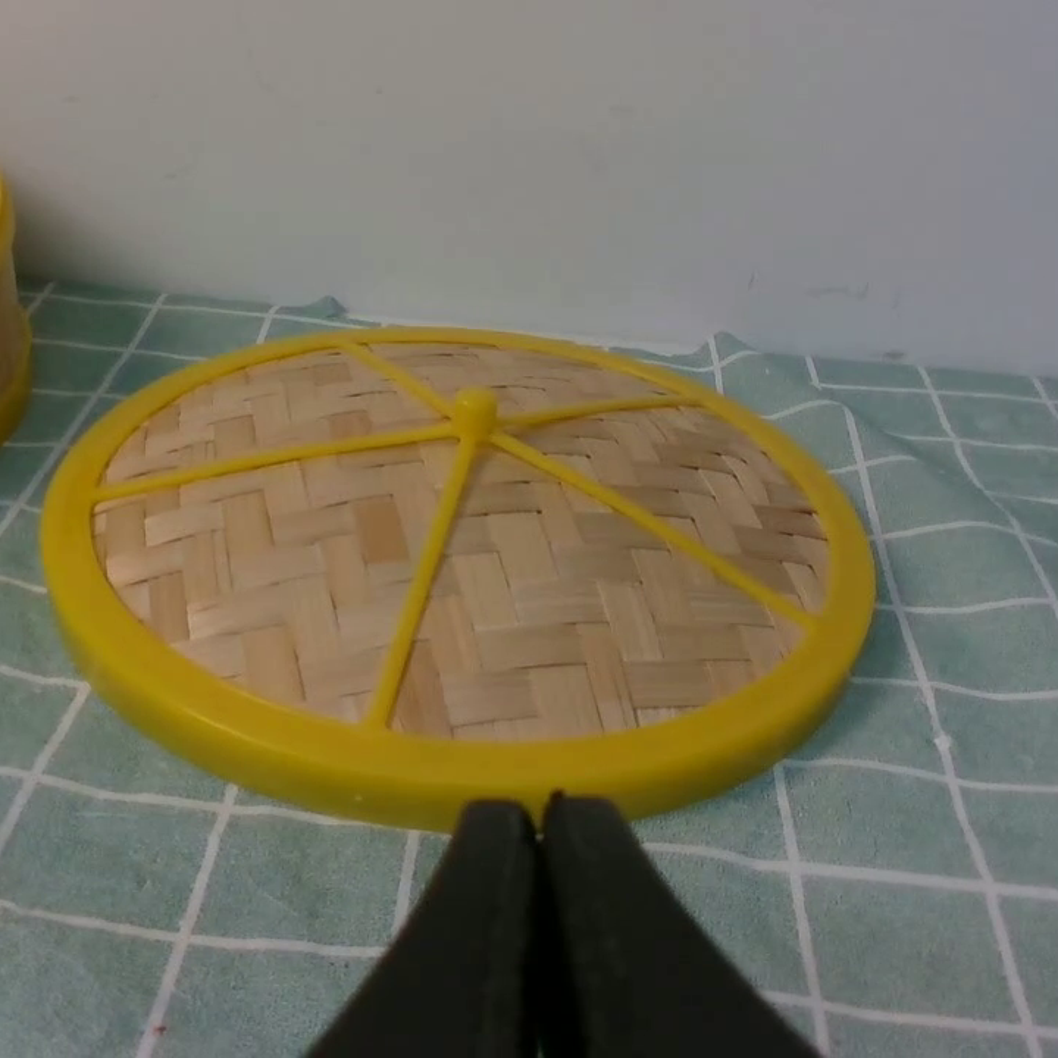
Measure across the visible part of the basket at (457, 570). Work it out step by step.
Real span ≈ 24.1 cm
Edge pixels: (46, 580), (872, 580)
Span in the image = 872 − 46 = 826 px
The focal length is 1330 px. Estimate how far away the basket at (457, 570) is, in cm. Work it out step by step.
Distance from the camera = focal length × real span / span in the image = 1330 × 24.1 / 826 = 38.8 cm
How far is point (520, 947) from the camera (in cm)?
8.9
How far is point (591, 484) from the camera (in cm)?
40.2
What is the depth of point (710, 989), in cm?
8.2
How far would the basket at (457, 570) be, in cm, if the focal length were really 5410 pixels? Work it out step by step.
Distance from the camera = focal length × real span / span in the image = 5410 × 24.1 / 826 = 157.8 cm
